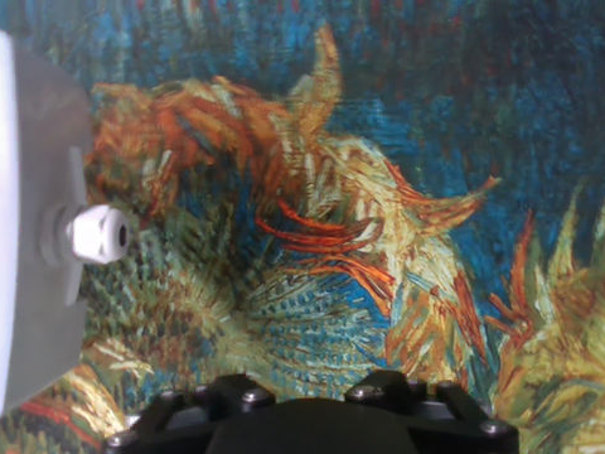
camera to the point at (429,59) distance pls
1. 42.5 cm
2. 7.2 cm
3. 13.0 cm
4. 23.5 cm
1
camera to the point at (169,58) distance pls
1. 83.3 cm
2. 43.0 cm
2
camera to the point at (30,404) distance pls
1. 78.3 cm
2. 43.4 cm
2
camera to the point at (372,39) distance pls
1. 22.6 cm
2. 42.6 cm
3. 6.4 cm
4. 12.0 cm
2
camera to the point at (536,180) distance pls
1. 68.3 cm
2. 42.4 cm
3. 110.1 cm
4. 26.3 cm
2
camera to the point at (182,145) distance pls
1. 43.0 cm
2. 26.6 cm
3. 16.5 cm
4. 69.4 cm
1
